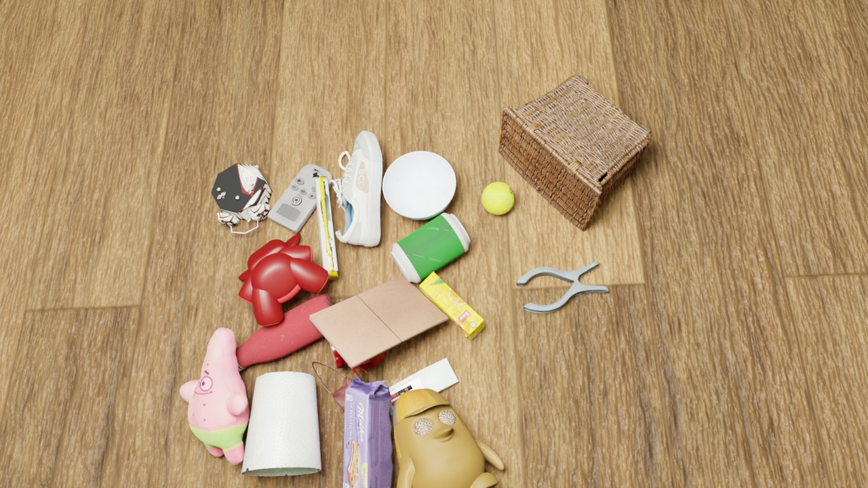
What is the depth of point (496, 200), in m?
1.20
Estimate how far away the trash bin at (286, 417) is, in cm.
109.3
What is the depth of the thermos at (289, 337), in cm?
117.2
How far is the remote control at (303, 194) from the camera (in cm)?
129.2
